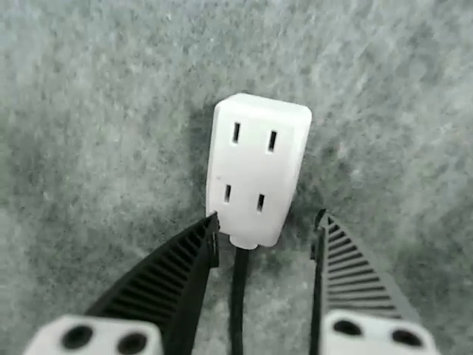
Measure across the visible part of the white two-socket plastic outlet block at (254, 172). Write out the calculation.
Physical span ≈ 3.2 cm
Edge pixels: (207, 163), (297, 182)
Span in the image = √((297 - 207)² + (182 - 163)²) = 92 px
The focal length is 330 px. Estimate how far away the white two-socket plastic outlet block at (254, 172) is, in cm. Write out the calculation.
Distance = focal length × physical span / span in the image = 330 × 3.2 / 92 = 11.5 cm
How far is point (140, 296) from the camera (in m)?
0.088
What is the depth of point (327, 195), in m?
0.126
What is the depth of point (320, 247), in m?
0.105
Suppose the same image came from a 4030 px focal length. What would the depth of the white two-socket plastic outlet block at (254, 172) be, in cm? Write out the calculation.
Distance = focal length × physical span / span in the image = 4030 × 3.2 / 92 = 140.2 cm
